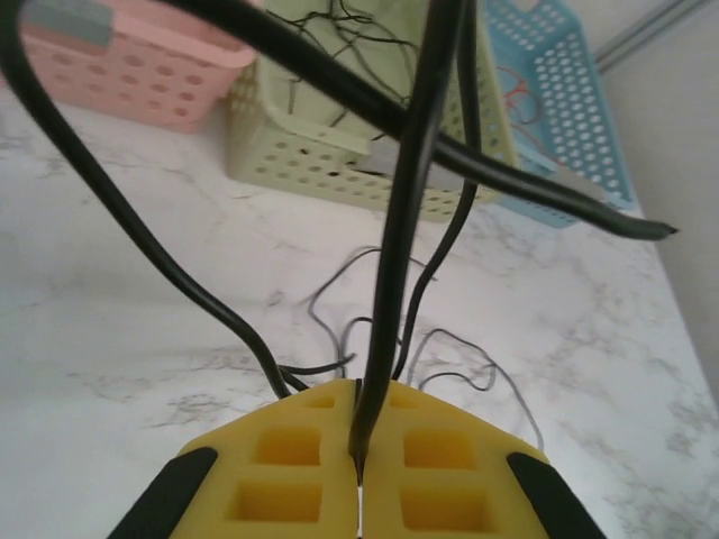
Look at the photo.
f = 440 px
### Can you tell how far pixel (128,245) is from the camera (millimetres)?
approx. 239 millimetres

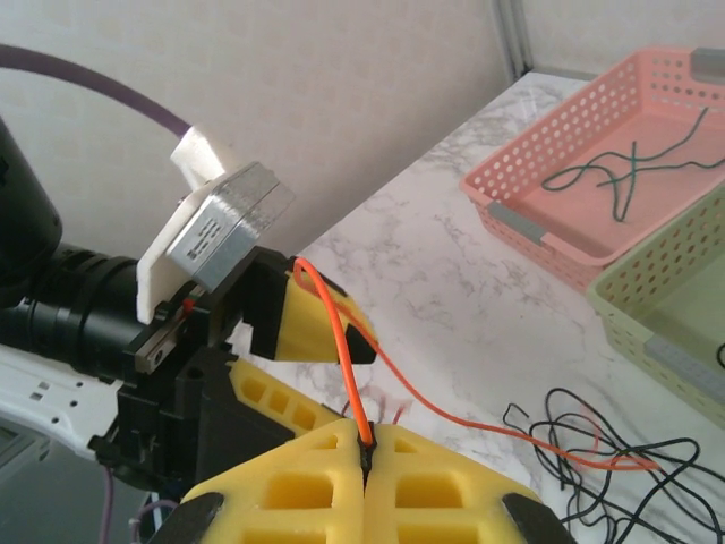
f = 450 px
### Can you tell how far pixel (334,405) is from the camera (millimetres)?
approx. 498 millimetres

